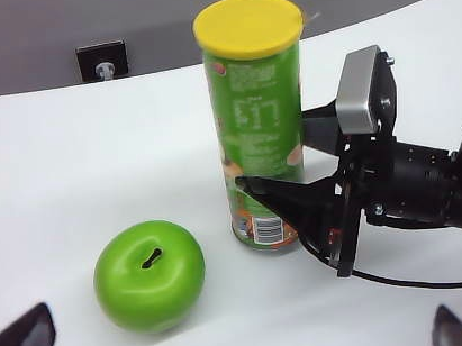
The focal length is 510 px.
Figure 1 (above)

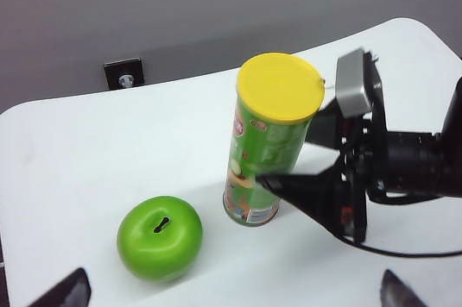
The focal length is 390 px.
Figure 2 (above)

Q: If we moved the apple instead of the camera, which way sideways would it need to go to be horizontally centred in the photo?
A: right
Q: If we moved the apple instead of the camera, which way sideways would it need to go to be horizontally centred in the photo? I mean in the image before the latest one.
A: right
